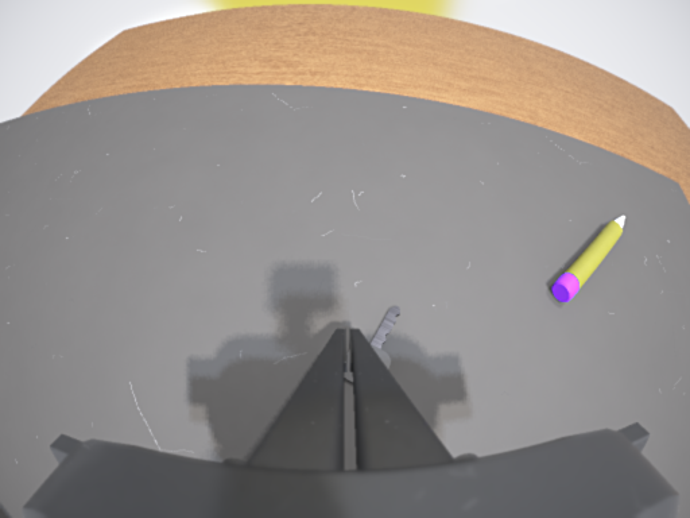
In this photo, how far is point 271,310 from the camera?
0.163m

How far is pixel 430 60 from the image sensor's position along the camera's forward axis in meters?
2.304

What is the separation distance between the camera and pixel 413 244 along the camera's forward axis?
0.609ft

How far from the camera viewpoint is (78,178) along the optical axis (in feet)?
0.723

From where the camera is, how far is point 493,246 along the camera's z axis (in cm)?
18.6

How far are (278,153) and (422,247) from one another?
0.125m

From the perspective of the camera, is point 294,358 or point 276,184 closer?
point 294,358

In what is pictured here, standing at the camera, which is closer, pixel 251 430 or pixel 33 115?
pixel 251 430

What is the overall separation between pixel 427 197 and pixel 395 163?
37 mm

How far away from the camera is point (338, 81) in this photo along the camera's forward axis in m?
2.027

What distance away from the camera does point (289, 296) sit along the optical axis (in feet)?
0.550

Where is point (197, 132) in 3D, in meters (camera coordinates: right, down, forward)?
(-0.126, -0.108, 0.243)

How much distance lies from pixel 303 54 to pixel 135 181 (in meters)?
2.644

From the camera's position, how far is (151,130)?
0.820 ft

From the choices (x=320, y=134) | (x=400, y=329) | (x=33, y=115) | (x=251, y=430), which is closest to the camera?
(x=251, y=430)

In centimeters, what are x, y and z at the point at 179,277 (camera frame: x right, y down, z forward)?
(-9.6, 1.1, 17.2)

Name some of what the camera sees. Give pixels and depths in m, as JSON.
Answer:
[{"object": "marker", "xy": [588, 262], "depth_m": 0.164}]

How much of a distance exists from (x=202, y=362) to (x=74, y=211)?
184 millimetres
